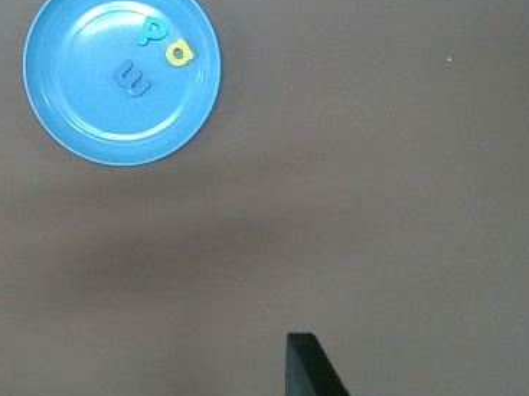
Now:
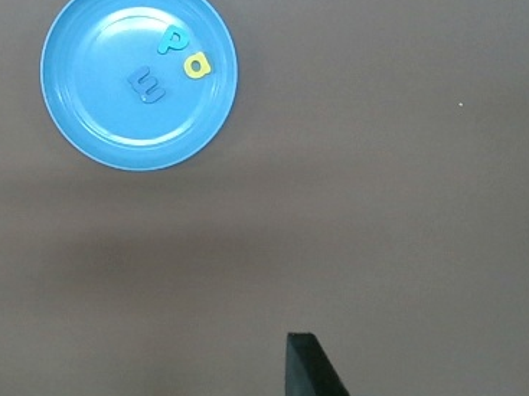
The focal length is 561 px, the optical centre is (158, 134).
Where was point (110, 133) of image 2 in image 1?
[100, 130]
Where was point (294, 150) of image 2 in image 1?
[287, 126]
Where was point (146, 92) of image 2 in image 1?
[132, 86]
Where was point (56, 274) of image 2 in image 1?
[65, 277]
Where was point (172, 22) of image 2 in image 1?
[149, 12]
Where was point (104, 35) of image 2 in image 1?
[83, 33]
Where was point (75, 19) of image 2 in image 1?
[52, 21]
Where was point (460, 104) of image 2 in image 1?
[449, 60]
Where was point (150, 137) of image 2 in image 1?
[141, 130]
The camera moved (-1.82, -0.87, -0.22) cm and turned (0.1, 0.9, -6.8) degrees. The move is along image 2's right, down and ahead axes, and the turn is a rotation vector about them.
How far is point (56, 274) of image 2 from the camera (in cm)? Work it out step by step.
Match in image 1: (65, 277)
Lens distortion: small
Without the rotation = (65, 277) rotated by (-0.1, -0.9, 6.8) degrees = (39, 266)
Disparity in x = 39 − 56 = -17 px
Pixels from centre = 39 − 158 = -119 px
Depth = (focal length × move right − pixels from centre × move ahead) ÷ disparity = (561 × (-1.82) − (-119) × (-0.22)) ÷ (-17) = (-1021.02 − 26.18) ÷ (-17) = -1047.2 ÷ (-17) = 61.6 cm
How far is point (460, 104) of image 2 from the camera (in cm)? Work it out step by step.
Match in image 1: (449, 60)
Lens distortion: small
Without the rotation = (449, 60) rotated by (-0.1, -0.9, 6.8) degrees = (444, 96)
Disparity in x = 444 − 460 = -16 px
Pixels from centre = 444 − 158 = 286 px
Depth = (focal length × move right − pixels from centre × move ahead) ÷ disparity = (561 × (-1.82) − 286 × (-0.22)) ÷ (-16) = (-1021.02 − (-62.92)) ÷ (-16) = -958.1 ÷ (-16) = 59.9 cm
